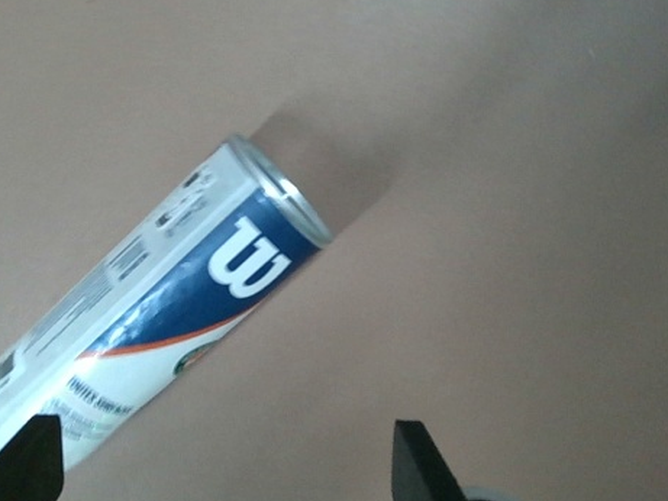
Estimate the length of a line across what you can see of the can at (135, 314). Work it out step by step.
True size ≈ 6.6 cm
Edges: (94, 270), (184, 366)
Apparent size = √((184 − 94)² + (366 − 270)²) = 132 px
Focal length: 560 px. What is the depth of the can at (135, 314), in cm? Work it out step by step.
Distance from the camera = focal length × true size ÷ apparent size = 560 × 6.6 ÷ 132 = 28.0 cm
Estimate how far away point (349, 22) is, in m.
0.304
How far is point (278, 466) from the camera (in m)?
0.350
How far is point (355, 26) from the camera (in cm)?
30.4
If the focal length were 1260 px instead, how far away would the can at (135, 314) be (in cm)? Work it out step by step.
Distance from the camera = focal length × true size ÷ apparent size = 1260 × 6.6 ÷ 132 = 63.0 cm
